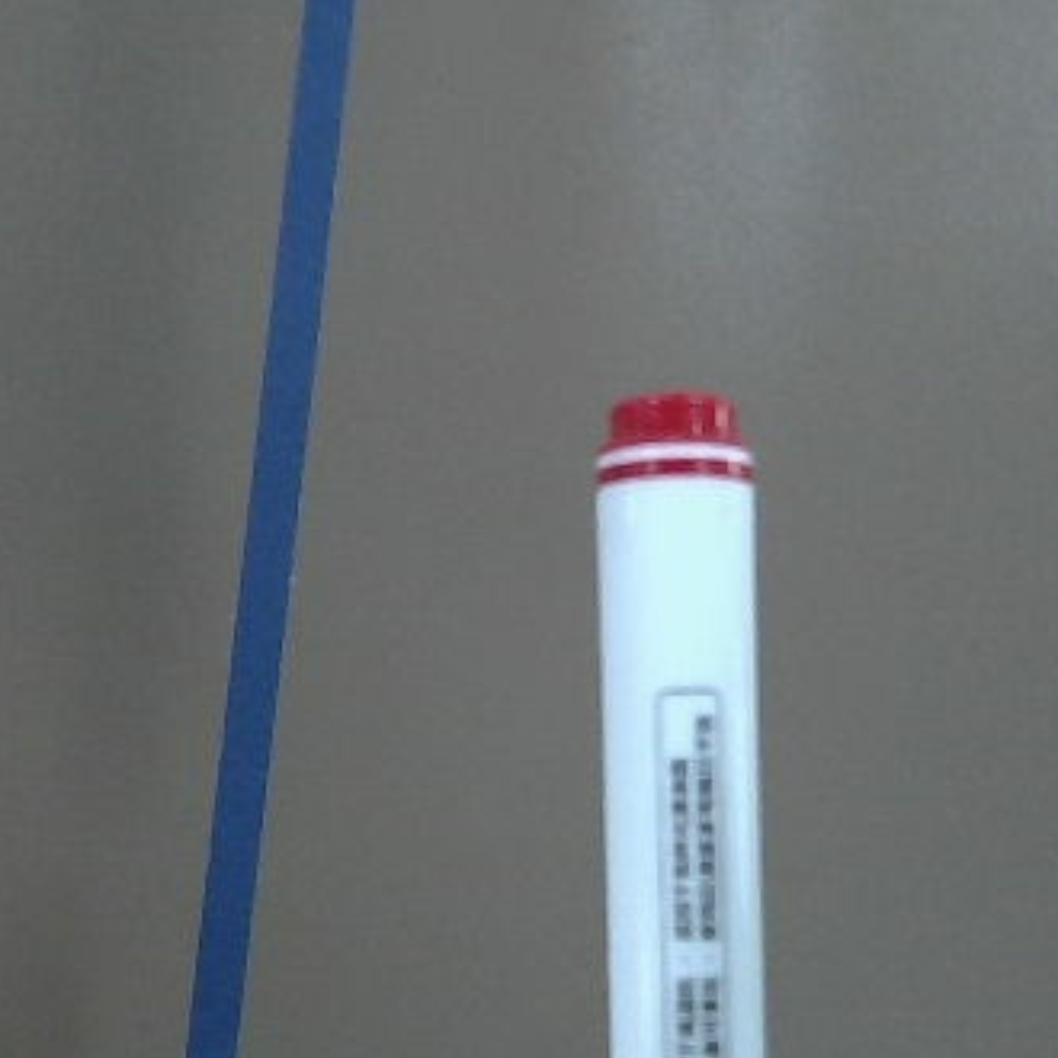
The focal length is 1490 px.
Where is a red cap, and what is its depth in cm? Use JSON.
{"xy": [662, 434], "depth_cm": 13.5}
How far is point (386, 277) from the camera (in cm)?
30.6
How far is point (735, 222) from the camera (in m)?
0.31
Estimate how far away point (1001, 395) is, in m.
0.32
